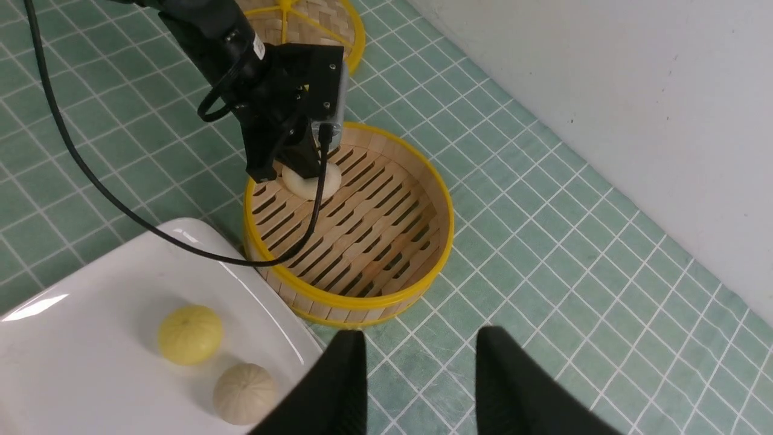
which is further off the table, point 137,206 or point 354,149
point 354,149
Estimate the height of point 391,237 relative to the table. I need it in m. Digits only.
0.025
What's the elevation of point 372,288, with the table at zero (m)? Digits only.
0.024
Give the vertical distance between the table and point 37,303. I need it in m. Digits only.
0.019
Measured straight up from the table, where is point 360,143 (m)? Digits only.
0.035
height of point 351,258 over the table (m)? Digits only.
0.024
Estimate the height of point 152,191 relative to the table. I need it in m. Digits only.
0.000
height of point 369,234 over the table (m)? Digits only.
0.025
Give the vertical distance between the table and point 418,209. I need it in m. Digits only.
0.025
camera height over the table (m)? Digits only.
0.542
